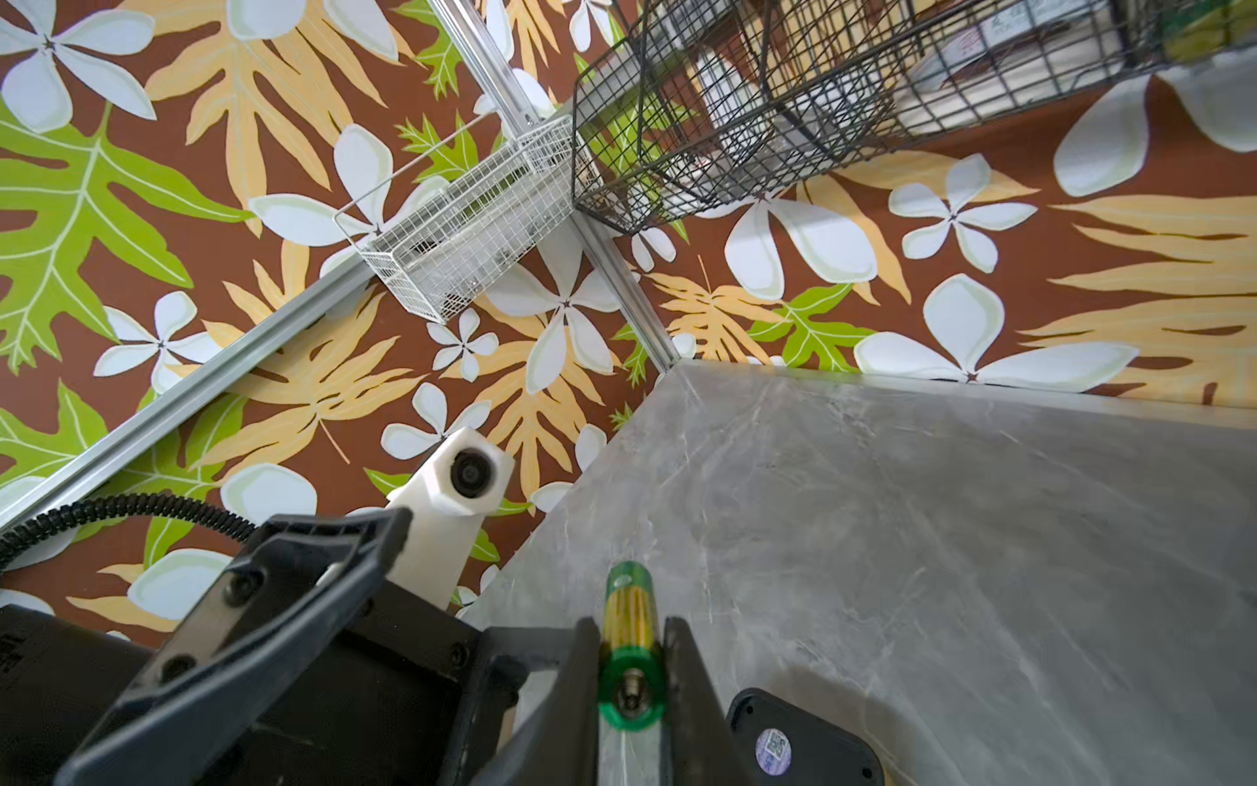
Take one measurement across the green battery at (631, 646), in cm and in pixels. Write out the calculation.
Actual size ≈ 1.2 cm
Opposite edges: (602, 646), (660, 646)
Apparent size = 660 - 602 = 58 px
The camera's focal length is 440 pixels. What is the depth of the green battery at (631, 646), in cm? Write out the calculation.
Distance from the camera = focal length * actual size / apparent size = 440 * 1.2 / 58 = 9.1 cm
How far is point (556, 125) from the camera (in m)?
0.536
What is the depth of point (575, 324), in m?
0.741
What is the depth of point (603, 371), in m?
0.785
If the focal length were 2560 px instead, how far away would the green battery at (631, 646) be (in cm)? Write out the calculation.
Distance from the camera = focal length * actual size / apparent size = 2560 * 1.2 / 58 = 53.0 cm
